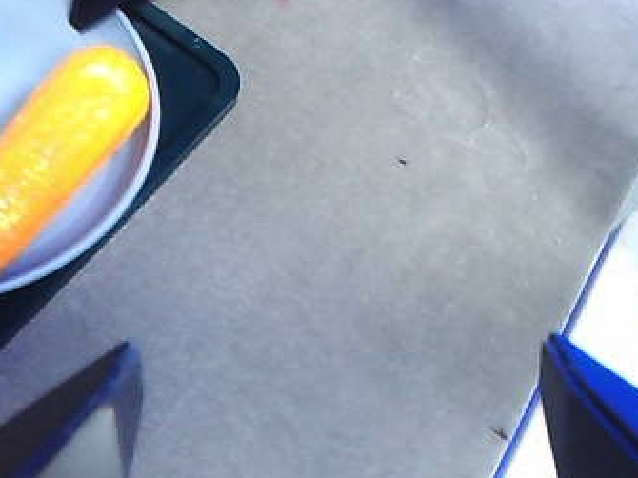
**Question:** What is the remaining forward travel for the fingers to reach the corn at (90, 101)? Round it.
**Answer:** 30 cm

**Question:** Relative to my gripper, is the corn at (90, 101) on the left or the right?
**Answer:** left

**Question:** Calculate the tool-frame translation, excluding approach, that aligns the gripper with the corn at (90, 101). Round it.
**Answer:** left: 12 cm, down: 5 cm

